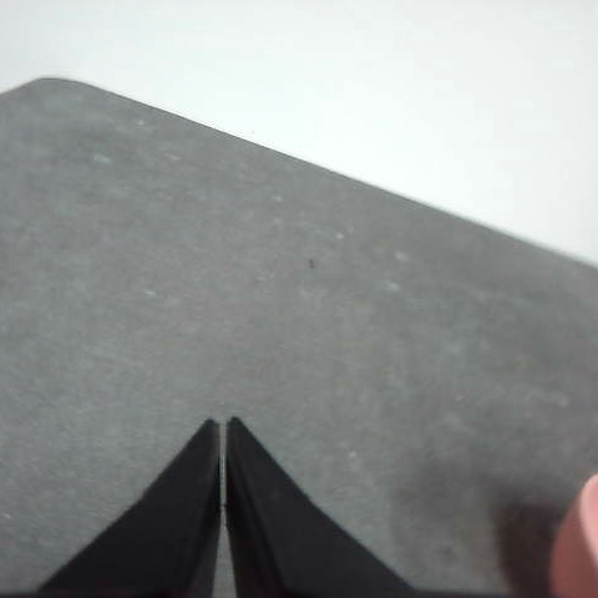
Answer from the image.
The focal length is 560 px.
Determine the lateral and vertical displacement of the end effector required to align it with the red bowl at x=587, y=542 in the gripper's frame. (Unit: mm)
right 149 mm and down 105 mm
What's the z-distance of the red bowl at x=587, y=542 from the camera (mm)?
around 234 mm
